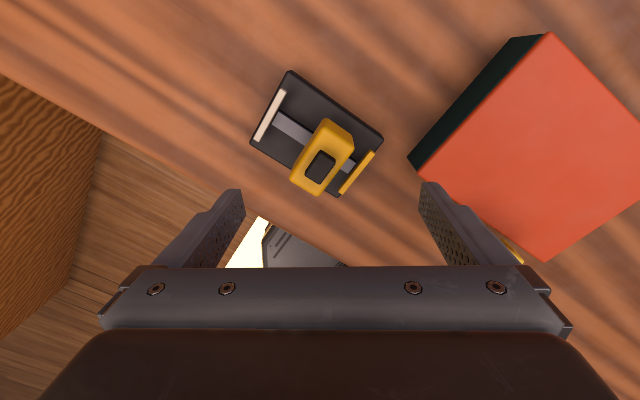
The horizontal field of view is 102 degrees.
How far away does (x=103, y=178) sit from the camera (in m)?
1.229

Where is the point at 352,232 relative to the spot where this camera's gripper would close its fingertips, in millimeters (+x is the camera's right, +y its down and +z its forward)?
(35, 41, 162)

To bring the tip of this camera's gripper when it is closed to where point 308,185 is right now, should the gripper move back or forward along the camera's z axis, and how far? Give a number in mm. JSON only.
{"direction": "forward", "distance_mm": 57}

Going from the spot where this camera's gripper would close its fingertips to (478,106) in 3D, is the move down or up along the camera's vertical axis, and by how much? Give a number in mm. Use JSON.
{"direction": "up", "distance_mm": 74}

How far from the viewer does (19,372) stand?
2161 millimetres

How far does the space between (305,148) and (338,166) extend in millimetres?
35

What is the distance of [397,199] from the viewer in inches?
11.81

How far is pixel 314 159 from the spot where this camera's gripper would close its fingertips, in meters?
0.049

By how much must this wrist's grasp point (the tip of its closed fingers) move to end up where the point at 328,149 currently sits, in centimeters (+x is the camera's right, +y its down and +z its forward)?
(0.1, -4.0, 4.1)

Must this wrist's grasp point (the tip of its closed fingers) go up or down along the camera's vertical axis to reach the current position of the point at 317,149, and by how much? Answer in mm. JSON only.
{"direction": "up", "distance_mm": 40}

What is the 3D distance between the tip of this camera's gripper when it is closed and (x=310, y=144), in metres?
0.063

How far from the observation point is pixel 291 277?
0.074 meters

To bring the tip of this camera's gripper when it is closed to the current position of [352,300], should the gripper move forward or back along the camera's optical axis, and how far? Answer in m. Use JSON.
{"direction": "back", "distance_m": 0.098}

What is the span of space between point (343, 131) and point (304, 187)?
59 mm

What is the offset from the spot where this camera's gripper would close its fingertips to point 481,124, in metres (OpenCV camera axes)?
(0.125, -0.061, 0.046)

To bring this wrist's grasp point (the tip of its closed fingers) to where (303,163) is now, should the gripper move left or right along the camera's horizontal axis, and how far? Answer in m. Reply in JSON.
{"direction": "left", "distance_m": 0.019}

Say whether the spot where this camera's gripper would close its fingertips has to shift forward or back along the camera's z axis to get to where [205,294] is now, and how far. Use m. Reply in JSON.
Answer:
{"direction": "back", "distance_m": 0.093}

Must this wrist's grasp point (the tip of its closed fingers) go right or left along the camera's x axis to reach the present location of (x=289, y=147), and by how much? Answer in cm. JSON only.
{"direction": "left", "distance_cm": 3.6}

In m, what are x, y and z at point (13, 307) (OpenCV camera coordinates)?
(-1.447, 0.508, 1.221)

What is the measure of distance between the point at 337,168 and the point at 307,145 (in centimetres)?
3.4
